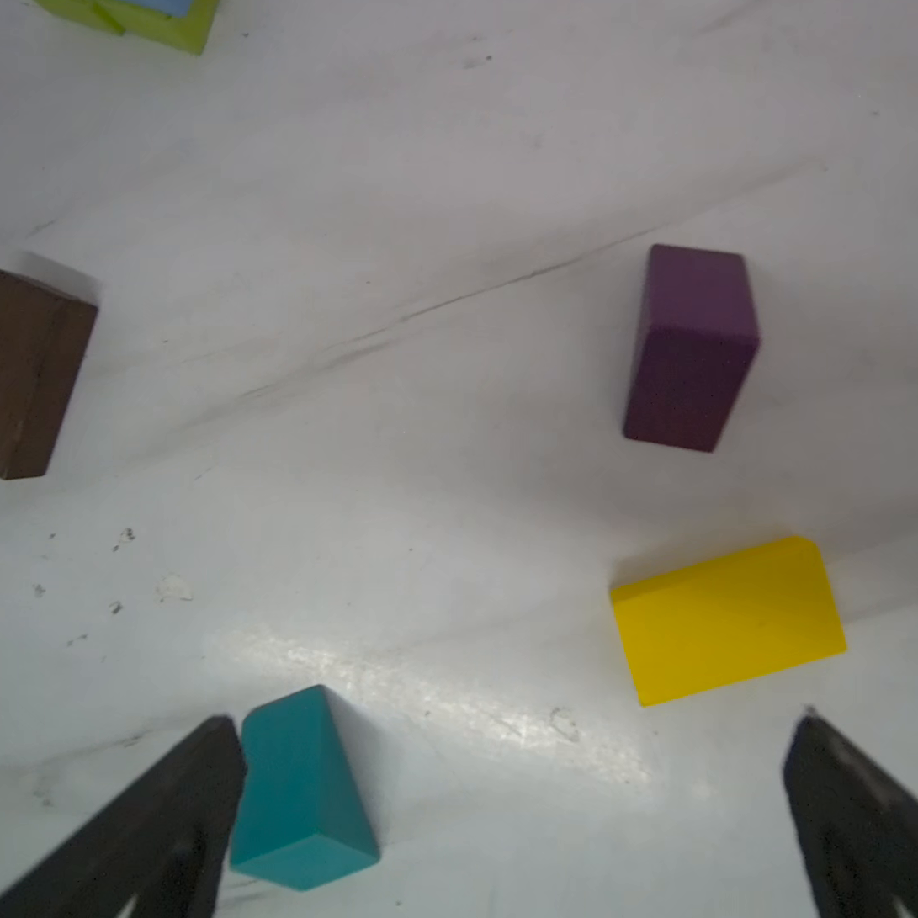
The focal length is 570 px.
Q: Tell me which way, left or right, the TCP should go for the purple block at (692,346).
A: right
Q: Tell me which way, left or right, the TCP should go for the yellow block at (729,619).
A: right
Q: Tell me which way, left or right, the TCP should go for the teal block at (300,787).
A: left
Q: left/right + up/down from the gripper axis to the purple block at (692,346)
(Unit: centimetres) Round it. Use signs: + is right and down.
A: [5, -4]
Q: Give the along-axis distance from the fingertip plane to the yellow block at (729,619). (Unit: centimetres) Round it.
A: 6
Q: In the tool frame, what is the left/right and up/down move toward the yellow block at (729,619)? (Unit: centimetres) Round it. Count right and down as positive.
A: [6, 3]
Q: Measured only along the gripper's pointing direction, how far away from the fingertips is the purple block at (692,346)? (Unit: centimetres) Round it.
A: 8
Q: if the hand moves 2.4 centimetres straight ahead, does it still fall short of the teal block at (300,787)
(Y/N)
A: Y
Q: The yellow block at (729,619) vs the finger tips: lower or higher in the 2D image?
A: higher
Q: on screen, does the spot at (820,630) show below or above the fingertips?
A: above
